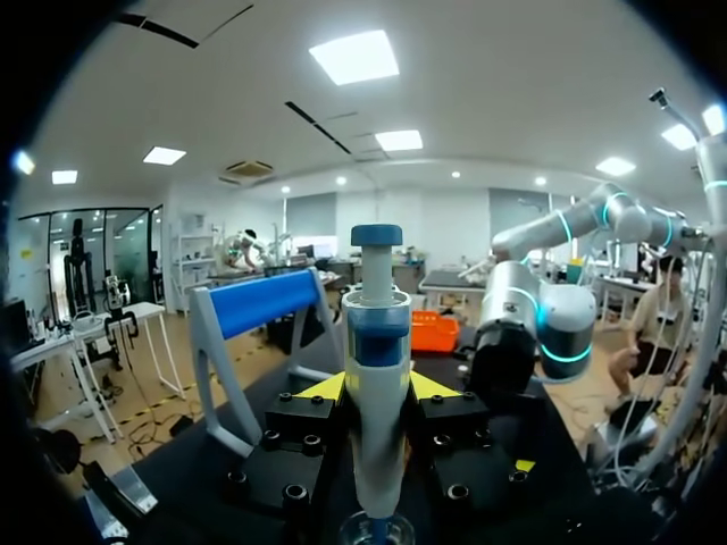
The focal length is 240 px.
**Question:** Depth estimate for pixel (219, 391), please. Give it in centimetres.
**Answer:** around 151.9 cm

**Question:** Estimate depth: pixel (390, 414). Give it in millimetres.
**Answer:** around 84 mm

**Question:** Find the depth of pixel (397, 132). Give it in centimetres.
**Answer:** around 270.5 cm

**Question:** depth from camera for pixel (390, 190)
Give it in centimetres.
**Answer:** around 538.4 cm

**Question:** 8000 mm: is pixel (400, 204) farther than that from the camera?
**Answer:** no

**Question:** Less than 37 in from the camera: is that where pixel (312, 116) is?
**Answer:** no

